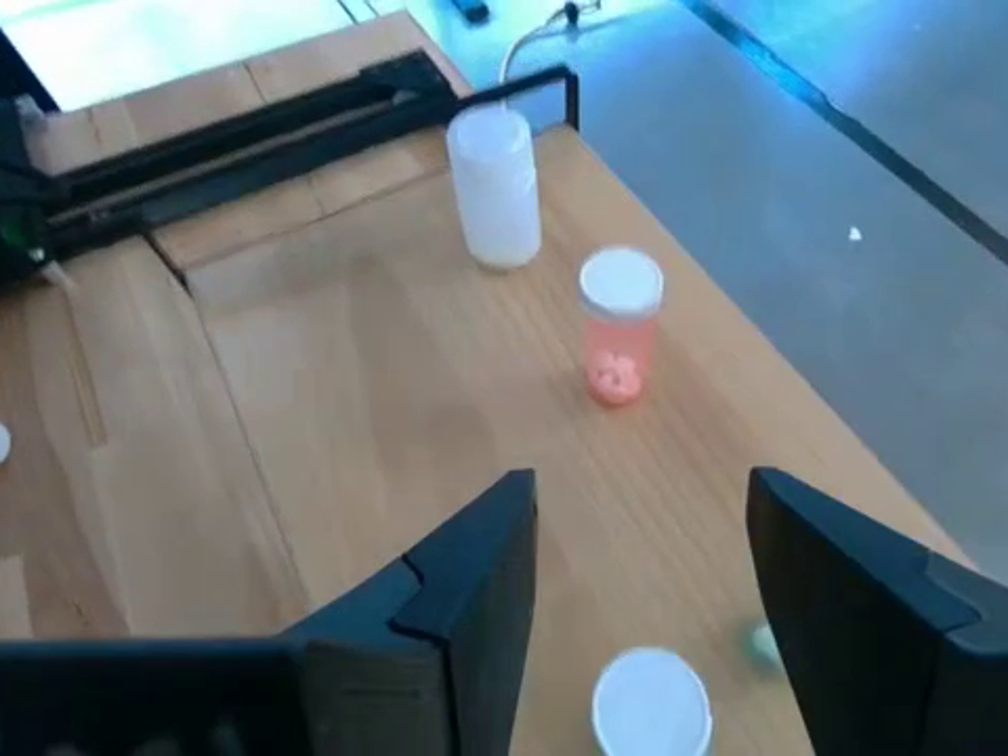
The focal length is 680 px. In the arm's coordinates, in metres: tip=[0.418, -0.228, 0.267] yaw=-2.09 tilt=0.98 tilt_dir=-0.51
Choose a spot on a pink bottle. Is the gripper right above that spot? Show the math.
Pink bottle: pixel (620, 271)
Where the gripper would land: (625, 673)
Offset right in the image ≈ -0.002 m
Offset up in the image ≈ 0.107 m
Image right, in the arm's axes = (cos(yaw), sin(yaw)) = (cos(-2.09), sin(-2.09)) = (-0.496, -0.868)
Image up, in the arm's axes = (-sin(yaw), cos(yaw)) = (0.868, -0.496)
Move = offset right × image right + offset up × image up = -0.002 × (-0.496, -0.868) + 0.107 × (0.868, -0.496) = (0.094, -0.051) m
Target = tip + move = (0.418, -0.228) + (0.094, -0.051) = (0.512, -0.279) m
Length of the move = √(0.094² + (-0.051)²) = 0.107 m
Lined up (within 0.02 m)? 0.107 ≥ 0.02, so no
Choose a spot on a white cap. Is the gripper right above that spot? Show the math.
White cap: pixel (652, 704)
Where the gripper would land: (625, 673)
Offset right in the image ≈ 0.002 m
Offset up in the image ≈ -0.020 m
Image right, in the arm's axes = (cos(yaw), sin(yaw)) = (cos(-2.09), sin(-2.09)) = (-0.496, -0.868)
Image up, in the arm's axes = (-sin(yaw), cos(yaw)) = (0.868, -0.496)
Move = offset right × image right + offset up × image up = 0.002 × (-0.496, -0.868) + (-0.020) × (0.868, -0.496) = (-0.018, 0.008) m
Target = tip + move = (0.418, -0.228) + (-0.018, 0.008) = (0.400, -0.220) m
Length of the move = √((-0.018)² + 0.008²) = 0.01970 m
Lined up (within 0.02 m)? 0.01970 < 0.02, so yes
